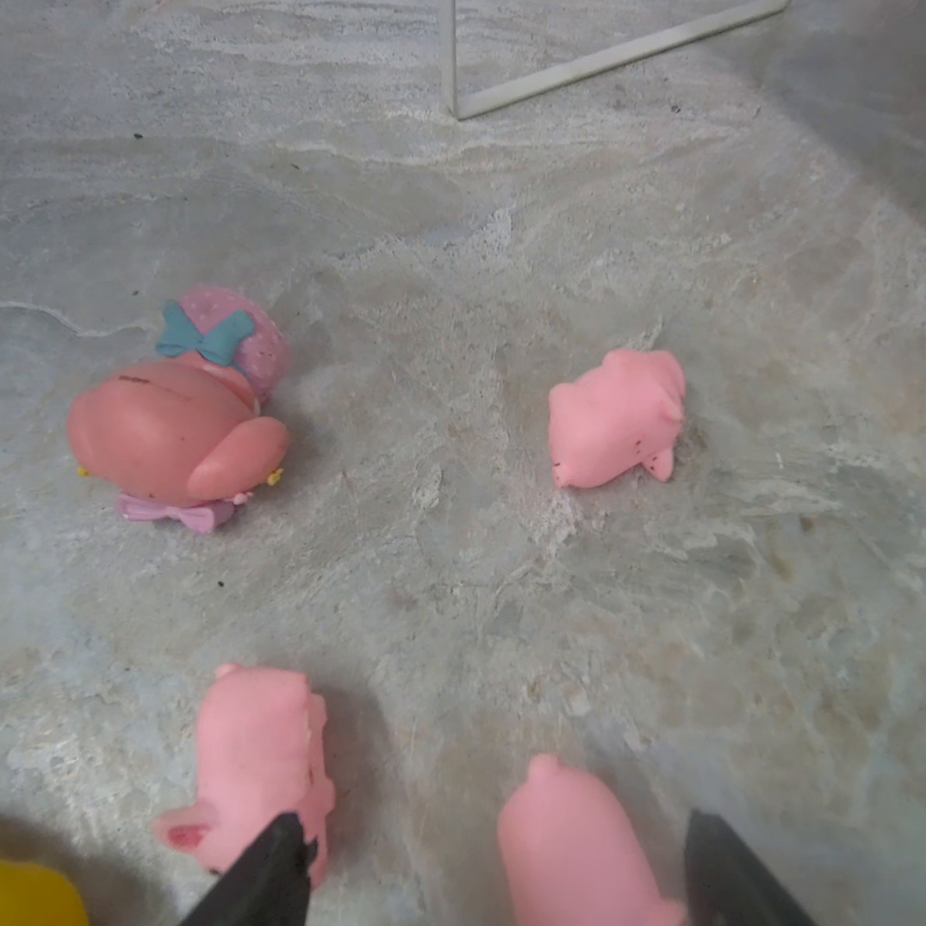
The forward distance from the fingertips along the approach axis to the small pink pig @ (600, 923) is 0.6 centimeters.
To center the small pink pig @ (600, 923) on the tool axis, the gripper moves 1.9 centimeters right and 3.0 centimeters down.
